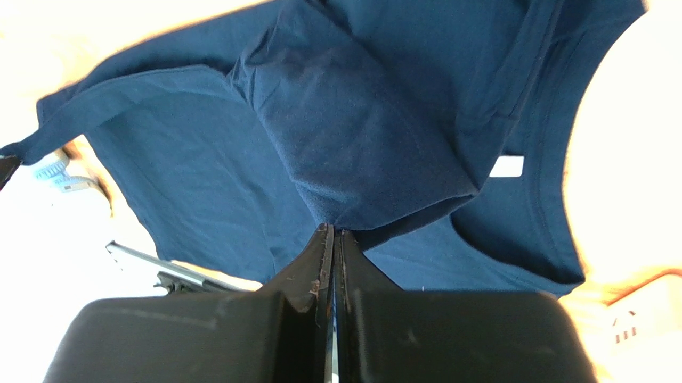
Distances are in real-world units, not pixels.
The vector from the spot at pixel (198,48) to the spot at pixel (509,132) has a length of 26.9 cm.
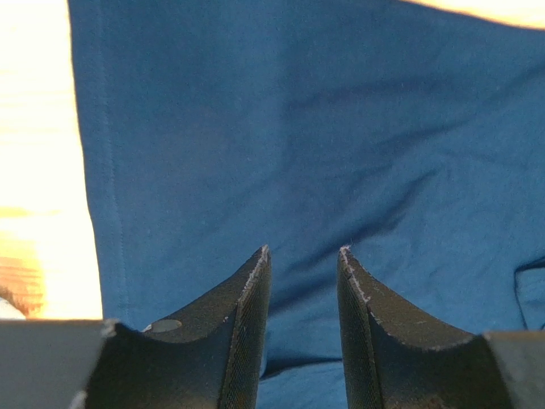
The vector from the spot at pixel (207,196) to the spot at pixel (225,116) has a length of 5.9 cm.
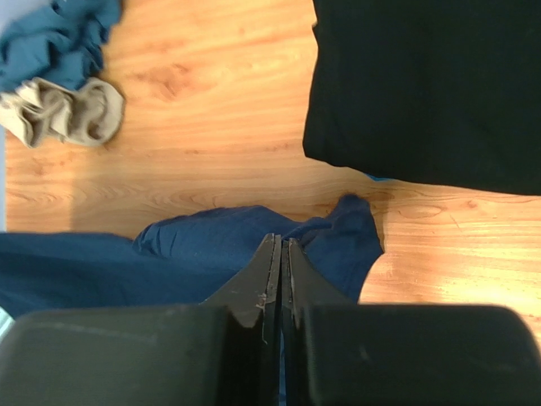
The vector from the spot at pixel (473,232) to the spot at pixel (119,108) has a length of 54.1 cm.
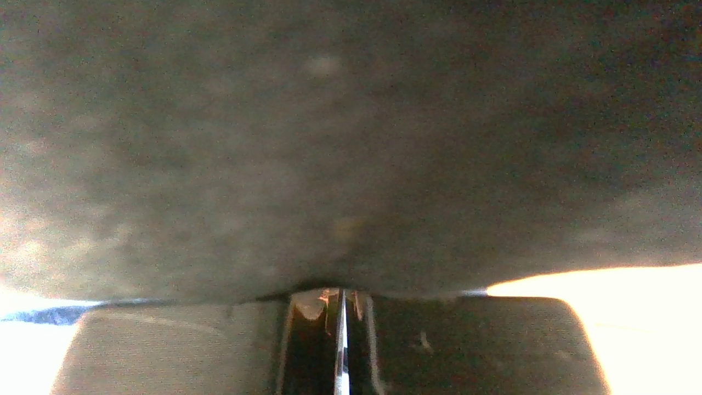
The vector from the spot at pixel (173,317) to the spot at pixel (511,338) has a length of 3.1 cm.
